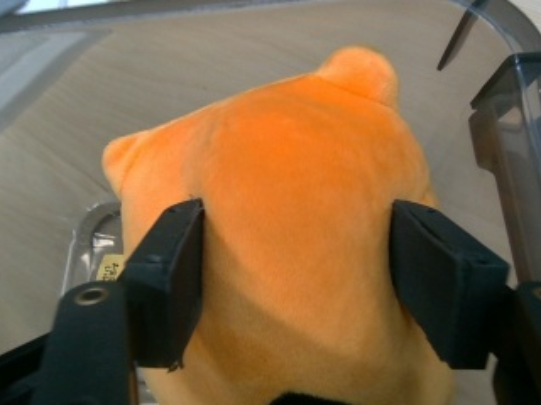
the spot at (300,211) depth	4 in.
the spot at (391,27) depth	10 in.
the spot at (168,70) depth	11 in.
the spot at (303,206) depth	4 in.
